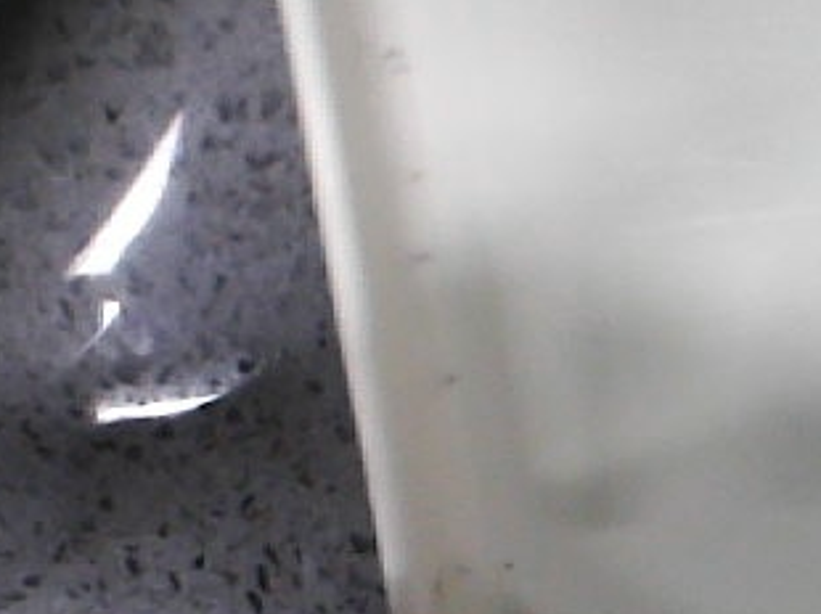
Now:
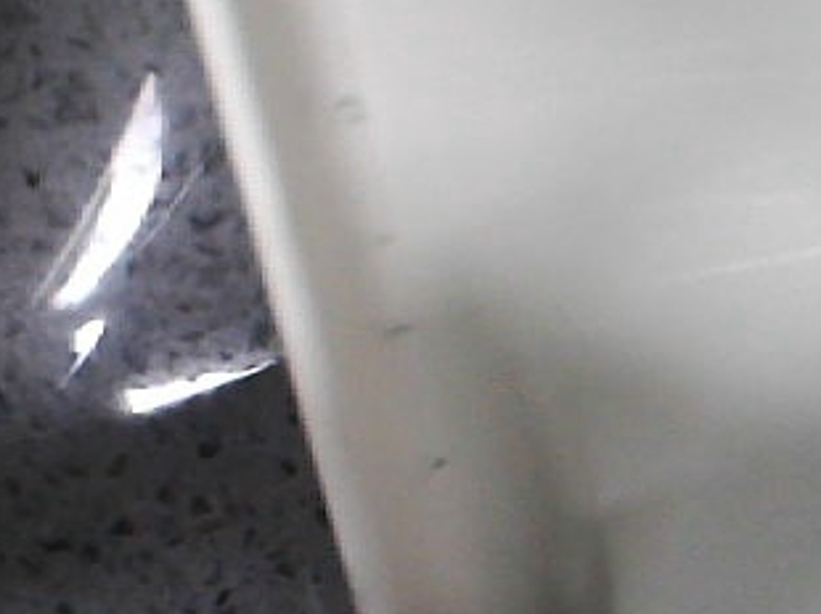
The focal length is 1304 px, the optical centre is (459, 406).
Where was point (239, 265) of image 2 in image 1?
[286, 203]
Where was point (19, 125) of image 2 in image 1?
[105, 66]
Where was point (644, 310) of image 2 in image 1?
[639, 264]
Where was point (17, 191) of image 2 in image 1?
[97, 124]
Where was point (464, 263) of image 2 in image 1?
[484, 212]
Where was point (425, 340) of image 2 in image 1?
[445, 278]
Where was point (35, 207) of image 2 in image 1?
[112, 139]
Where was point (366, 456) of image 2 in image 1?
[386, 377]
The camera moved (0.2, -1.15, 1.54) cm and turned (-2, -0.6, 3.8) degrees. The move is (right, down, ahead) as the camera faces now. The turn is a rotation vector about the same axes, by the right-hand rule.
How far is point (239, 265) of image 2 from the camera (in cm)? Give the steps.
Same point in image 1: (286, 203)
Lens distortion: small
Corrected for the turn = (286, 203) rotated by (2, 0.6, -3.8) degrees = (284, 168)
Parallax in y = 168 - 265 = -97 px
Pixels from centre = 168 - 406 = -238 px
Depth = (focal length · move down - pixels from centre · move ahead) / parallax = (1304 · (-1.15) - (-238) · 1.54) / (-97) = (-1499.6 - (-366.52)) / (-97) = -1133.08 / (-97) = 11.7 cm
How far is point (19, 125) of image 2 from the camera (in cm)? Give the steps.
Same point in image 1: (105, 66)
Lens distortion: small
Corrected for the turn = (105, 66) rotated by (2, 0.6, -3.8) degrees = (93, 42)
Parallax in y = 42 - 125 = -83 px
Pixels from centre = 42 - 406 = -364 px
Depth = (focal length · move down - pixels from centre · move ahead) / parallax = (1304 · (-1.15) - (-364) · 1.54) / (-83) = (-1499.6 - (-560.56)) / (-83) = -939.04 / (-83) = 11.3 cm
